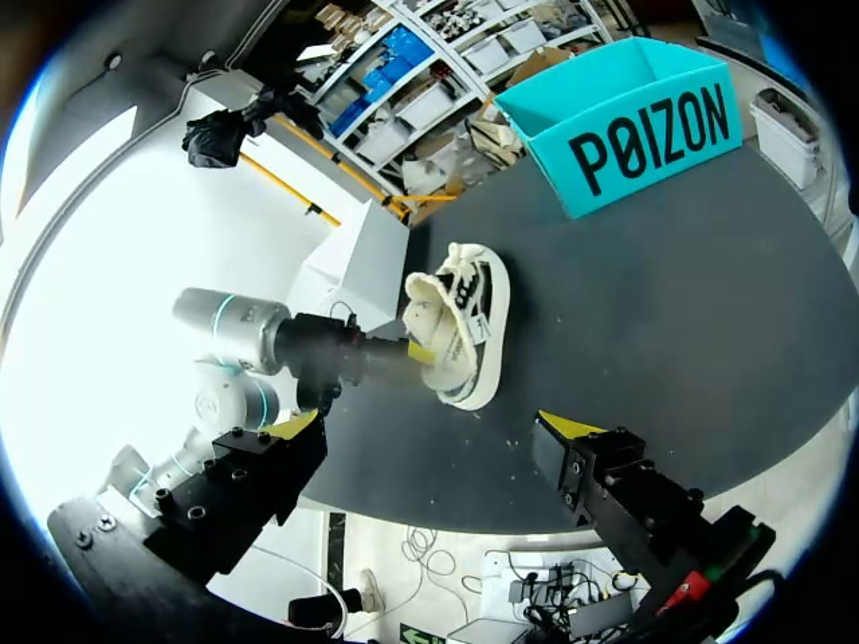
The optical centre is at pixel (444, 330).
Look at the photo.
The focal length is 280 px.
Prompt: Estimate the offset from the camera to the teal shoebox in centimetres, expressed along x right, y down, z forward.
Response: (23.3, -25.1, 23.4)

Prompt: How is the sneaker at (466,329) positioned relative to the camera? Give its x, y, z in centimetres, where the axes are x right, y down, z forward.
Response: (4.2, 1.3, 33.9)

